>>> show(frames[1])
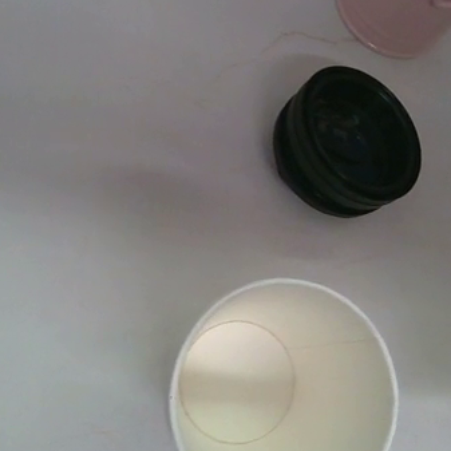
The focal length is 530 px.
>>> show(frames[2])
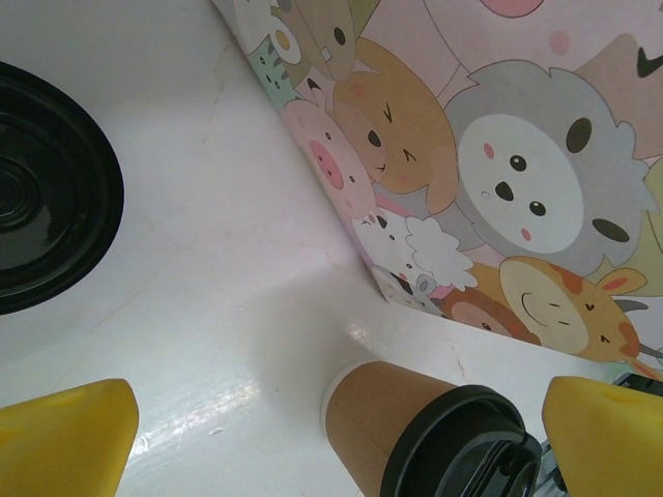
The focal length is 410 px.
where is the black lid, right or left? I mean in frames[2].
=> right
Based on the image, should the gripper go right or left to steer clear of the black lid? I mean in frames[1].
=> left
